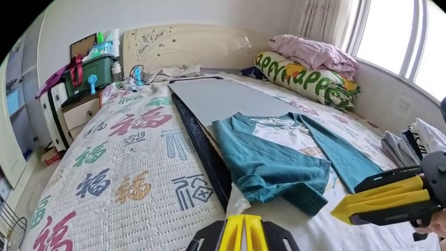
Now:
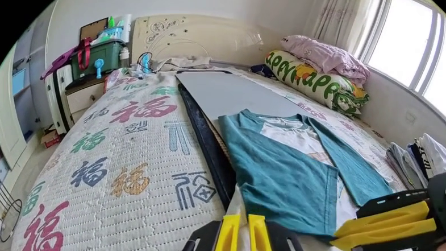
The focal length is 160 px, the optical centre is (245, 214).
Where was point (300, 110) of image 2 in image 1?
[291, 108]
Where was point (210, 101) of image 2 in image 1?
[203, 107]
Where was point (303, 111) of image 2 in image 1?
[294, 109]
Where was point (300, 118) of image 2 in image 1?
[291, 116]
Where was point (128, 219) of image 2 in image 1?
[133, 223]
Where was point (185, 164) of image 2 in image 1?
[183, 169]
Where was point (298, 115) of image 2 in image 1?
[290, 114]
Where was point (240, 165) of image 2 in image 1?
[235, 165]
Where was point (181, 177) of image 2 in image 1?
[180, 181]
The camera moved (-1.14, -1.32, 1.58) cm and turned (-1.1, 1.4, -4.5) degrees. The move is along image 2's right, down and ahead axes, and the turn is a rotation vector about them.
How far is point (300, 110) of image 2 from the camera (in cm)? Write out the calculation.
Same point in image 1: (291, 108)
Lens distortion: too large to triangulate
Depth ≈ 67.5 cm
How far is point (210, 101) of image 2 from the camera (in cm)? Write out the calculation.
Same point in image 1: (203, 107)
Lens distortion: too large to triangulate
Depth ≈ 52.2 cm
